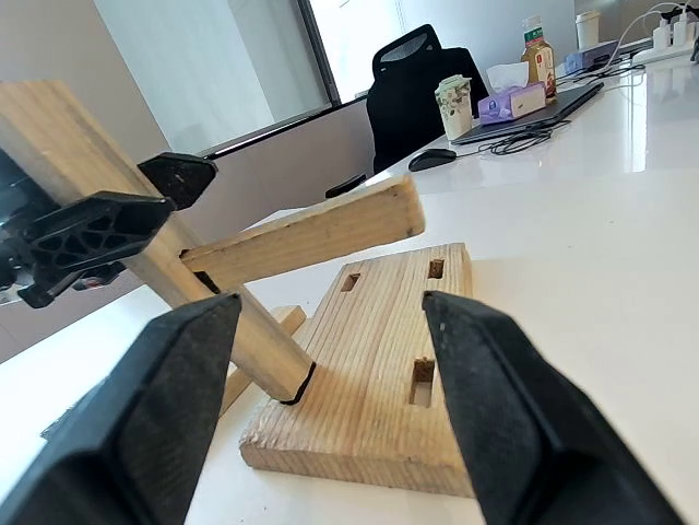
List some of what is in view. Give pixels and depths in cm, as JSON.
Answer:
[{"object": "tilted leg", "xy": [264, 346], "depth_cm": 19.7}]

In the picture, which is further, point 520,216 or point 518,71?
point 518,71

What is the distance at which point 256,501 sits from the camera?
0.186 m

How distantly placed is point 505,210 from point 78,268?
42.7 cm

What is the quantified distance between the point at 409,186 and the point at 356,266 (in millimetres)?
187

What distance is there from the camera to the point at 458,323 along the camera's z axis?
78 millimetres

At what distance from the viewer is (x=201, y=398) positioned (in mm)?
77

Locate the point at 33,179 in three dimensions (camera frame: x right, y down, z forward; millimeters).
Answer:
(-140, -46, 150)

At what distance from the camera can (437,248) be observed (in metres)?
0.294

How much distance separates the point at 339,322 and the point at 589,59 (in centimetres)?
138.2

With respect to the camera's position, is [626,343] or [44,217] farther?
[626,343]

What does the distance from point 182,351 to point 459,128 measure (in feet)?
3.225

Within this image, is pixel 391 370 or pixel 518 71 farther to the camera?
pixel 518 71

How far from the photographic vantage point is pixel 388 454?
15.7cm

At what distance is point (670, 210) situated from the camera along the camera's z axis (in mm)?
293

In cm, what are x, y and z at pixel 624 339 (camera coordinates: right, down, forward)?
(17.0, 3.5, 19.8)

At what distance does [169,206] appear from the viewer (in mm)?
153

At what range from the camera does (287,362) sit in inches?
8.18
